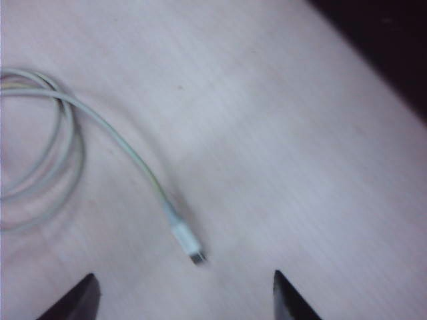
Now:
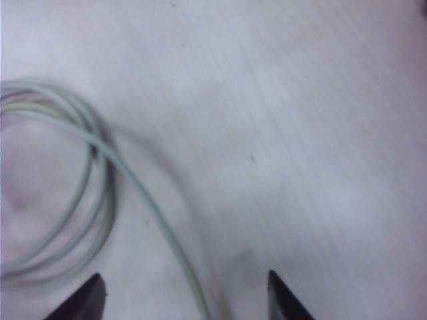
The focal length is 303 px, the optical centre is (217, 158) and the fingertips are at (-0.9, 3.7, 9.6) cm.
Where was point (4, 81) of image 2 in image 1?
out of view
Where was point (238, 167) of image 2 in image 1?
[170, 95]
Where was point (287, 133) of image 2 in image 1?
[200, 64]
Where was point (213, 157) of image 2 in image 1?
[152, 93]
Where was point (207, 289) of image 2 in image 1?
[165, 188]
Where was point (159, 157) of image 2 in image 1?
[112, 102]
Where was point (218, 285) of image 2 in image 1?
[173, 183]
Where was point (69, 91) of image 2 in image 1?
[35, 69]
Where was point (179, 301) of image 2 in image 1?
[146, 203]
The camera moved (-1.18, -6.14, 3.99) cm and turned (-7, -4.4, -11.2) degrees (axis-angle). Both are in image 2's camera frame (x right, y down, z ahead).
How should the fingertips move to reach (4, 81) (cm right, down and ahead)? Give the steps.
Same point in image 1: out of view, so can't triangulate
Depth ≈ 14.3 cm
Right of the camera = (x - centre x) · depth / focal length = (4 - 217) · 14.3 / 303 = -10.1 cm
Down from the camera = (y - centre y) · depth / focal length = (81 - 158) · 14.3 / 303 = -3.6 cm
From the fingertips = (right, down, depth) - fingertips = (-10.1, -3.6, 14.3) - (-0.9, 3.7, 9.6) = (-9.2, -7.3, 4.7) cm
Is that point where the fingertips would close? no
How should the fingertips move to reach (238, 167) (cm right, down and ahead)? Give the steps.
Same point in image 1: (170, 95)
Lens distortion: small
With the camera's turn undone = (170, 95) rotated by (7, 4.4, 11.2) degrees = (209, 50)
Shift in y = 50 - 167 = -117 px
Pixels from centre = 50 - 158 = -108 px
Depth = (focal length · move down - pixels from centre · move ahead) / shift = (303 · (-6.14) - (-108) · 3.99) / (-117) = (-1860.42 - (-430.92)) / (-117) = -1429.5 / (-117) = 12.2 cm
Right of the camera = (x - centre x) · depth / focal length = (238 - 217) · 12.2 / 303 = 0.8 cm
Down from the camera = (y - centre y) · depth / focal length = (167 - 158) · 12.2 / 303 = 0.4 cm
From the fingertips = (right, down, depth) - fingertips = (0.8, 0.4, 12.2) - (-0.9, 3.7, 9.6) = (1.7, -3.3, 2.6) cm
Is that point where the fingertips would close? no
